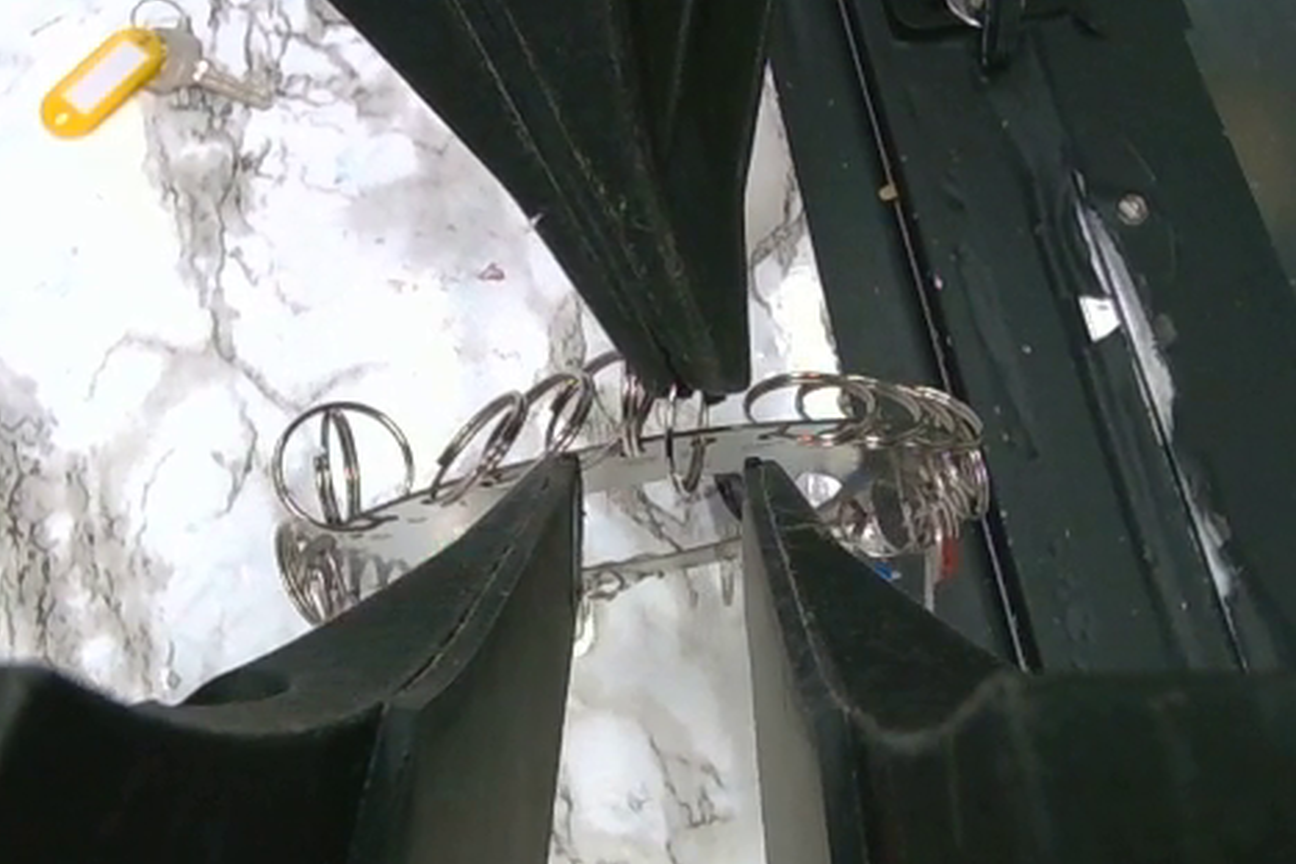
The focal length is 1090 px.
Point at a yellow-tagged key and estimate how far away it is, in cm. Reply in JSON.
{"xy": [128, 56], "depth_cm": 38.1}
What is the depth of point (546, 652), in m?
0.115
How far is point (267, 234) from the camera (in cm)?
36.3
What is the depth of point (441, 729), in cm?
7.2
